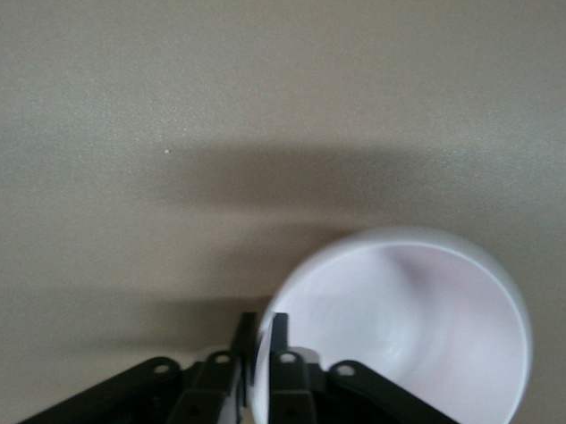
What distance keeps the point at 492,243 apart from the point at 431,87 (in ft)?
0.30

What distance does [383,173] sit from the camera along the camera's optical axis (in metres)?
0.18

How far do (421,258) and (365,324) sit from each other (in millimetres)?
44

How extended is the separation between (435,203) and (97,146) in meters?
0.17

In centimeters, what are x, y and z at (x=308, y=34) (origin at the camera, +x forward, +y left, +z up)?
(16.2, -1.2, 8.3)

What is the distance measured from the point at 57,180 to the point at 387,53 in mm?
168

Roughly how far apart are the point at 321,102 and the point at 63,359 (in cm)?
18.2

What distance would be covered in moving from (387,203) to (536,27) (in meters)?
0.11

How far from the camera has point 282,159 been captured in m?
0.17

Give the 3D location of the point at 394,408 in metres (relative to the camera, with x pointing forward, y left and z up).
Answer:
(0.094, -0.031, -0.054)

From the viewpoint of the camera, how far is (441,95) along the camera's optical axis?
17.3 cm

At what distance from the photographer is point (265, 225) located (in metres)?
0.17

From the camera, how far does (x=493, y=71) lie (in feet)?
0.57

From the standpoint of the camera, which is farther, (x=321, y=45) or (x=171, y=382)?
(x=321, y=45)

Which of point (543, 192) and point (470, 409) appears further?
point (543, 192)

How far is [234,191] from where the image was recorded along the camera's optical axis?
0.558 ft

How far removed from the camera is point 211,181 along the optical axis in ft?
0.55

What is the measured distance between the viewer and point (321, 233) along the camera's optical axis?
0.18m

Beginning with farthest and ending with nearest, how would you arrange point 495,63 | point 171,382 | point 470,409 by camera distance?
1. point 495,63
2. point 470,409
3. point 171,382

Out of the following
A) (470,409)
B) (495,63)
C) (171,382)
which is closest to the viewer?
(171,382)

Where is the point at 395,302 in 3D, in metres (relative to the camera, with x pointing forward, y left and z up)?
(0.171, -0.056, -0.045)

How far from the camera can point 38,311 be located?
0.17 m
